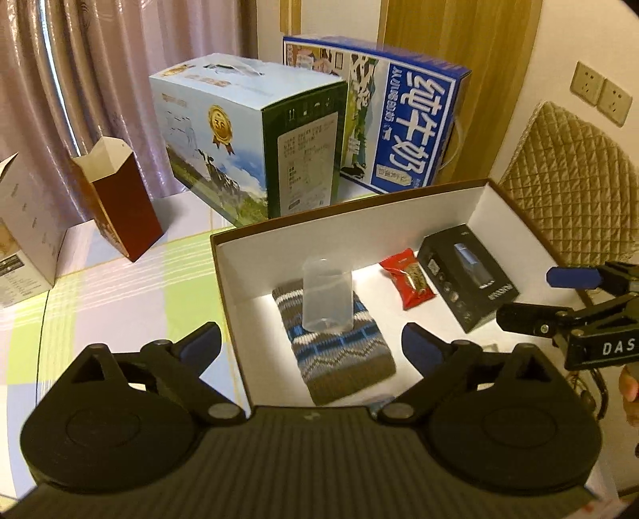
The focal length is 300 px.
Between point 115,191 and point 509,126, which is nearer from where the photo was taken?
point 115,191

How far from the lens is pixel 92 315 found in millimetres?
312

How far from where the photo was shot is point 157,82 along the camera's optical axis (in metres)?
0.334

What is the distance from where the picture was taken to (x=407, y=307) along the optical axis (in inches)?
13.18

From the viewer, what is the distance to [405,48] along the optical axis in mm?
403

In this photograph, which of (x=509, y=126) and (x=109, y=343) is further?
(x=509, y=126)

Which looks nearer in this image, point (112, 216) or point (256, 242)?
point (256, 242)

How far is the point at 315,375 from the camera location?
0.267 meters

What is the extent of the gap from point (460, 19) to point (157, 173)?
4.217ft

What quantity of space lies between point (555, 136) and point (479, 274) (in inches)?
20.81

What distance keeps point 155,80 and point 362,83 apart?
0.297 meters

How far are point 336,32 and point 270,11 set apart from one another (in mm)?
434

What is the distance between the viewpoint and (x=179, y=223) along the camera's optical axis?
423mm

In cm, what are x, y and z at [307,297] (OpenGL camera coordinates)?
(-0.4, -4.6, -31.1)

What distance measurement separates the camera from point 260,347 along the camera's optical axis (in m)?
0.303

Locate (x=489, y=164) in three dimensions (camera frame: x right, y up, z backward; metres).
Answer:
(0.546, 0.276, -0.772)

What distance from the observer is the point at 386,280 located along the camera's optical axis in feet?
1.200
